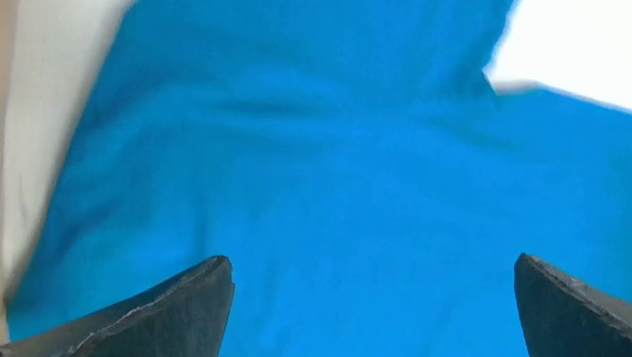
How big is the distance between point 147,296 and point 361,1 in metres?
0.209

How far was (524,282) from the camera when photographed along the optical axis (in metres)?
0.132

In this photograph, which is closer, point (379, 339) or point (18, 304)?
point (18, 304)

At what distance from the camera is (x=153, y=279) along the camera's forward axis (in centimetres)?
25.0

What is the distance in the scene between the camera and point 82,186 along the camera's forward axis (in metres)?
0.232

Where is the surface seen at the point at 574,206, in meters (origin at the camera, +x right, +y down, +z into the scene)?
(0.203, 0.022, 0.351)

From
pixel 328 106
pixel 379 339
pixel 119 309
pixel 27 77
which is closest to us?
pixel 119 309

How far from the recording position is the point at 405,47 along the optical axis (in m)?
0.280

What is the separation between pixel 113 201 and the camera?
0.238 meters

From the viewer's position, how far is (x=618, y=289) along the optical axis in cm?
39.1

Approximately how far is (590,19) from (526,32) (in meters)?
0.062

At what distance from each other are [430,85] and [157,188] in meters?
0.166

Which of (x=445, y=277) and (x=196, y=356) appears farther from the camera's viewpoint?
(x=445, y=277)

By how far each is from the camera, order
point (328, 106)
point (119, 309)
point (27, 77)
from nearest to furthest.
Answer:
1. point (119, 309)
2. point (27, 77)
3. point (328, 106)

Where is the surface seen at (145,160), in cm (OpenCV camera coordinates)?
(-8.0, -0.8, 24.0)

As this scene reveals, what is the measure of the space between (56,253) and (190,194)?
0.208ft

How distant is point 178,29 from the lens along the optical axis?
237 mm

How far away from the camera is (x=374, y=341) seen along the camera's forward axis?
30.6 centimetres

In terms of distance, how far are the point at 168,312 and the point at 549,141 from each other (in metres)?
0.307

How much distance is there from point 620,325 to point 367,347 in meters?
0.242

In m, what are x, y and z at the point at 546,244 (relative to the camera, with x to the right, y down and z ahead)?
(0.179, 0.051, 0.348)

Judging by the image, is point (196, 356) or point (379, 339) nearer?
point (196, 356)

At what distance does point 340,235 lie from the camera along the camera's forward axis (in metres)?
0.284
